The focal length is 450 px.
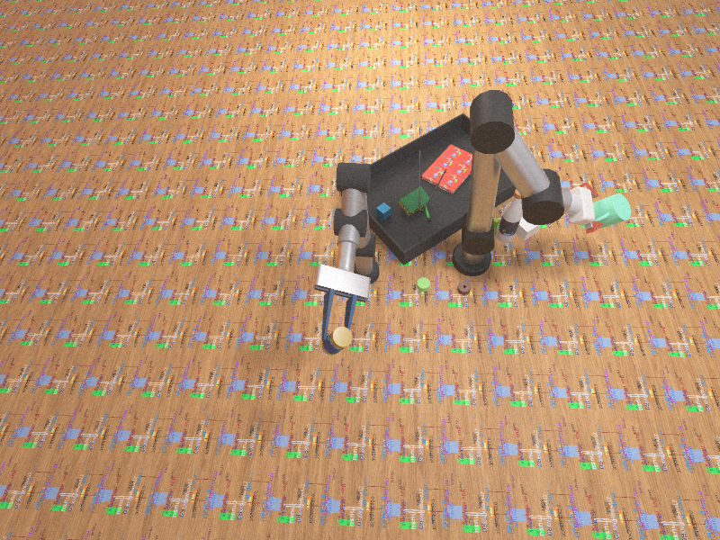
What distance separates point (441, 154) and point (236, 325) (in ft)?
3.34

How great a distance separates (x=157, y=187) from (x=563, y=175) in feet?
5.25

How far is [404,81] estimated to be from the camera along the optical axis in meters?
2.07

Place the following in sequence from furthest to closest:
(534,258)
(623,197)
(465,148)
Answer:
(465,148), (534,258), (623,197)

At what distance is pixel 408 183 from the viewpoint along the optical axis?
5.714 ft

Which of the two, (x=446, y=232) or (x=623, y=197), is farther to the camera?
(x=446, y=232)

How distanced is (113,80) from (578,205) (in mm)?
2226

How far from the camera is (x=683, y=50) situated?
6.686ft

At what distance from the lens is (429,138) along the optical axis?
179.9cm

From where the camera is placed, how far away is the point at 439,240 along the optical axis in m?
1.58

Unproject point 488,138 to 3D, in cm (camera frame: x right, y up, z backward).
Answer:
(28.9, 29.8, -101.8)

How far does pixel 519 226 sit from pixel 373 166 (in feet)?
1.90

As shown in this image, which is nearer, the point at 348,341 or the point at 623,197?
the point at 348,341

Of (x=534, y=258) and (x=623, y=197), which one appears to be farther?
(x=534, y=258)

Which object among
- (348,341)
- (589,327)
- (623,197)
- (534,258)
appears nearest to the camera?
(348,341)

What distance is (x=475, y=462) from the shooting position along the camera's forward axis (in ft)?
3.97

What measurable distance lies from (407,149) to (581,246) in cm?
72.9

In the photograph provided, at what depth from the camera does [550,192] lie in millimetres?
1096

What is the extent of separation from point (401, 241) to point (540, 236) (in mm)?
481

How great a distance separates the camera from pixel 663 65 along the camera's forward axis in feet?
6.55

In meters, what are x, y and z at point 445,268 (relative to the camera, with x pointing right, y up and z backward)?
(0.289, 0.005, -1.532)

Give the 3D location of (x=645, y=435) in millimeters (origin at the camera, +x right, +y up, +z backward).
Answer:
(768, -444, -1213)

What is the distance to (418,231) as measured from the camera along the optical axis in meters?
1.62
